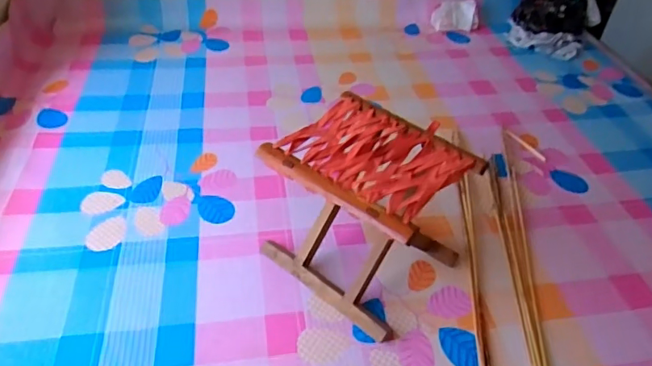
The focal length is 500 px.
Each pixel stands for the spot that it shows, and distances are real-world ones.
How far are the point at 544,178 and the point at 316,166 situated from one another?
585mm

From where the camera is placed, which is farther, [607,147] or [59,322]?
[607,147]

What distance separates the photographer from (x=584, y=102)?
51.68 inches

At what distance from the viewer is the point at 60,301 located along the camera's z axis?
83.6 centimetres

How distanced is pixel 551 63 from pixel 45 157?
1.331 m

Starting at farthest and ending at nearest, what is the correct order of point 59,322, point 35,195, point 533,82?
point 533,82
point 35,195
point 59,322

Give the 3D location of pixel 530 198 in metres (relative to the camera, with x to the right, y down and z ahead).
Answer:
(0.429, 0.033, 1.049)

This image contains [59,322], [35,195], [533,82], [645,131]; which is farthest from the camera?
[533,82]

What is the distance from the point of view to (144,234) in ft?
3.076

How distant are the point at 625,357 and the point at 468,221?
0.350 metres

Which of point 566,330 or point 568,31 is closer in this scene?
point 566,330

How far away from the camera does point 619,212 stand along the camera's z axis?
101.8 cm

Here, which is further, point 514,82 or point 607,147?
point 514,82

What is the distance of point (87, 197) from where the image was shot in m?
0.999

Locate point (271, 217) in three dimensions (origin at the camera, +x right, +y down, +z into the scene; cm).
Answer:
(-10.9, 6.9, 100.2)

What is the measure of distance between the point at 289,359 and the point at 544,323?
0.426 meters

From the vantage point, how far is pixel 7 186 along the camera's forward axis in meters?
1.015

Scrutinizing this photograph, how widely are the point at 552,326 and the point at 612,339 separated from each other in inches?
5.73

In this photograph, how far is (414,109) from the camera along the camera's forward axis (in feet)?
4.277

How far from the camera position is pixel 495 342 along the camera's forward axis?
2.696ft

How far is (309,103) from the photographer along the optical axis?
129.7 centimetres

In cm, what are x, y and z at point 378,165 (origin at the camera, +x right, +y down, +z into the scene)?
(7.9, -2.6, 74.7)

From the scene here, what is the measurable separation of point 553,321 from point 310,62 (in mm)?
948
